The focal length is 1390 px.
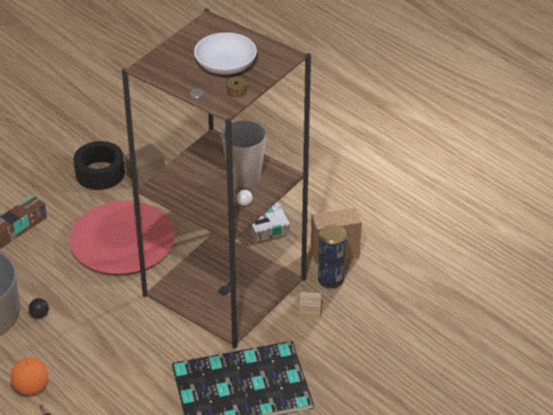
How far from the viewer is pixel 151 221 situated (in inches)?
114.10

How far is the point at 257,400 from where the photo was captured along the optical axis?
254.3cm

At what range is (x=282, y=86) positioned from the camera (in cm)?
325.3

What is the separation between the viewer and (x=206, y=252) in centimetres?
283.8

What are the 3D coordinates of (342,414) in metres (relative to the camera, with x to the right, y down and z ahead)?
(0.121, 0.378, 2.536)

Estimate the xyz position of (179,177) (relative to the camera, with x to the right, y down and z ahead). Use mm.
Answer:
(-182, -56, 2590)

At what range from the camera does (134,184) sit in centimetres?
254.8

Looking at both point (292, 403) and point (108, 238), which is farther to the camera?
point (108, 238)

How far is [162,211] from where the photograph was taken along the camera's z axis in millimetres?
2936

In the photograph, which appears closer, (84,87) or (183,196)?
(183,196)

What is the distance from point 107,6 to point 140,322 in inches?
42.74

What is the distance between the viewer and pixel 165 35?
3.399 metres

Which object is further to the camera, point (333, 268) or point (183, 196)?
point (333, 268)

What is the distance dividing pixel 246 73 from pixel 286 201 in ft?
2.069

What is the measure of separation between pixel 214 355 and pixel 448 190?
26.98 inches

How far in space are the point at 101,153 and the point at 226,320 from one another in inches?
21.86

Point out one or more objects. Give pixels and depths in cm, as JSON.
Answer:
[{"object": "bowl", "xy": [225, 53], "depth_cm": 240.7}, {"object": "ball", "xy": [38, 308], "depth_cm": 268.3}]

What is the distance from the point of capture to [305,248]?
2724 mm
